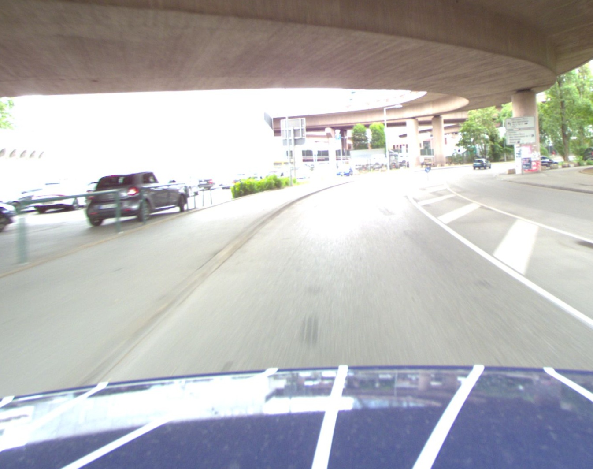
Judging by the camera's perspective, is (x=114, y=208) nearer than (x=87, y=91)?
Yes

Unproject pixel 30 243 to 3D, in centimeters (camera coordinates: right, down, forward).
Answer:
(-655, 12, 1112)

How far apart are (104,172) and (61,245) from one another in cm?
6361

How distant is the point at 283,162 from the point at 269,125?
362 inches

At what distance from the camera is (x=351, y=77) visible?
17.8 m

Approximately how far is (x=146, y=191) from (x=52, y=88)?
6849 millimetres

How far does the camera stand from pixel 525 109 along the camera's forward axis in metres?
30.6

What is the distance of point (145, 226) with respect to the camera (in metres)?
12.0

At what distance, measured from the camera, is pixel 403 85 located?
2151 cm

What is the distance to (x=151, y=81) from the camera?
15.0m

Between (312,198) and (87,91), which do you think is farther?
(312,198)

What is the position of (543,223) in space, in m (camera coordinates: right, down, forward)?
(6.18, -0.24, 9.39)

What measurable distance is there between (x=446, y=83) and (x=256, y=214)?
1638 centimetres

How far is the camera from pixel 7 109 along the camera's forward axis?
52.0 meters

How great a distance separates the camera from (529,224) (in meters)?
9.31

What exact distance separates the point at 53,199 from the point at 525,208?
73.2ft

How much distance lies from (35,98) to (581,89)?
63509 mm

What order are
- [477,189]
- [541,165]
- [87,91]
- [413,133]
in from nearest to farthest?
[87,91] < [477,189] < [541,165] < [413,133]

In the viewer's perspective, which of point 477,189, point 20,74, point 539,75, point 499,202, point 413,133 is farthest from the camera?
point 413,133

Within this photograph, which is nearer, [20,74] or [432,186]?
[20,74]

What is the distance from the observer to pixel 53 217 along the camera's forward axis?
21483 mm

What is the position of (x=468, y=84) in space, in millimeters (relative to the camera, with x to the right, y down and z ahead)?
(11420, -9780, 24117)

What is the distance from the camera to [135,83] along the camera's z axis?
15.2 metres
